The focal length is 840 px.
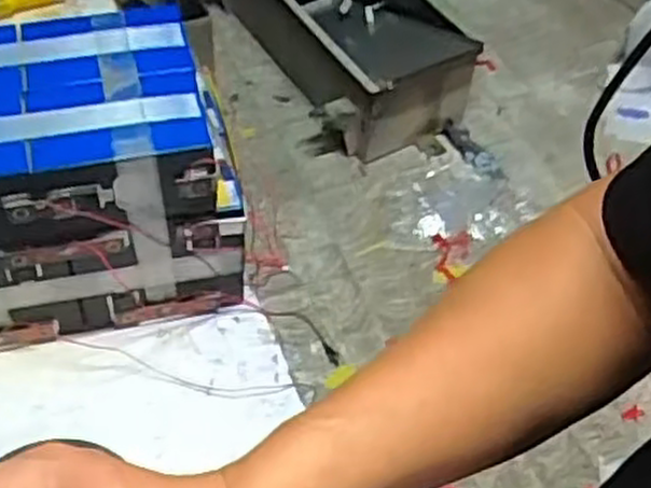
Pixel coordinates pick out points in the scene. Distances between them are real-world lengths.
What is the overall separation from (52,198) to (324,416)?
404mm

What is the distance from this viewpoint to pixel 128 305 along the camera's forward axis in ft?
2.728

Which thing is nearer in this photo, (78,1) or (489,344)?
(489,344)

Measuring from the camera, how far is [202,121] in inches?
28.82

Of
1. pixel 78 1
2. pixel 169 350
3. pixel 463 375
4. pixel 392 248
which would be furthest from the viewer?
pixel 392 248

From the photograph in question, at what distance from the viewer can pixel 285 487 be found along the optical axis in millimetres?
358

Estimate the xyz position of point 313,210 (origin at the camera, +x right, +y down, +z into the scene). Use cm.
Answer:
(-3.2, -7.7, 200.9)

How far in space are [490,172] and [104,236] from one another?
4.789ft

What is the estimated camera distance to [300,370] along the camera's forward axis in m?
1.723

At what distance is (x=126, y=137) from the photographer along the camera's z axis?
70.4 centimetres

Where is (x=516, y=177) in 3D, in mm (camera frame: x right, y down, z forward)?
(473, -163, 2141)

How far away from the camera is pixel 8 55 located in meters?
0.764

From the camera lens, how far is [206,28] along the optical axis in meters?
2.202

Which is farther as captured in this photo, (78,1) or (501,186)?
(501,186)

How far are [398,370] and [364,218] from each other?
1.574 metres

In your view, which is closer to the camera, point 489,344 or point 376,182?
point 489,344

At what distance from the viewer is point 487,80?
2305mm

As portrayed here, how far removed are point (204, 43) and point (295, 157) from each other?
1.442 ft

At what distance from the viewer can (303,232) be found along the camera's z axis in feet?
6.544

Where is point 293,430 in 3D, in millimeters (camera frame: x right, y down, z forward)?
(-15, 84, 376)

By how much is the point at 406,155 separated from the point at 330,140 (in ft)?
0.626

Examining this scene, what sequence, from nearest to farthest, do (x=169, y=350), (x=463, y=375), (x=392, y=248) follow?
1. (x=463, y=375)
2. (x=169, y=350)
3. (x=392, y=248)

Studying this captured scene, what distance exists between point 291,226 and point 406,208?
0.894ft
